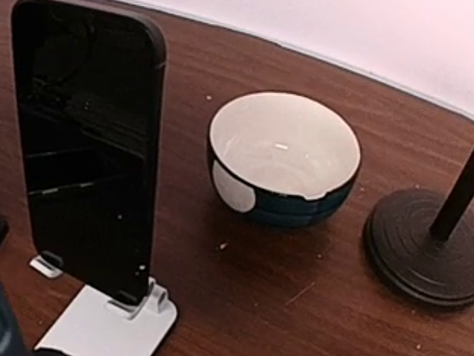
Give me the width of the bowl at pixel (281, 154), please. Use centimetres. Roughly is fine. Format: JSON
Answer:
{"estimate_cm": 11}
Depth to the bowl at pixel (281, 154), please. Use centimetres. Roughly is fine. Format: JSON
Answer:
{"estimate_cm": 40}
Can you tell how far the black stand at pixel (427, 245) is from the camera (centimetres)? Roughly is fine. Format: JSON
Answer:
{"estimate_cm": 35}
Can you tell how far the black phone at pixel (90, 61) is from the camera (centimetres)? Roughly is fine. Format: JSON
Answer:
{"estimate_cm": 19}
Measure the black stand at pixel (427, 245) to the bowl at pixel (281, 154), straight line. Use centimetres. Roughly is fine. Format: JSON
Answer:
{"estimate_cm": 14}
